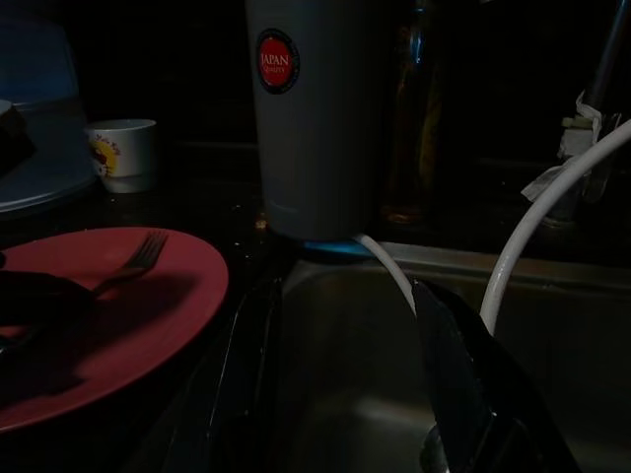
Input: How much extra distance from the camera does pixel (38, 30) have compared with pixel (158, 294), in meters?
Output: 0.144
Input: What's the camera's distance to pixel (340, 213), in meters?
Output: 0.366
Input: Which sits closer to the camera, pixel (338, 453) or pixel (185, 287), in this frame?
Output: pixel (185, 287)
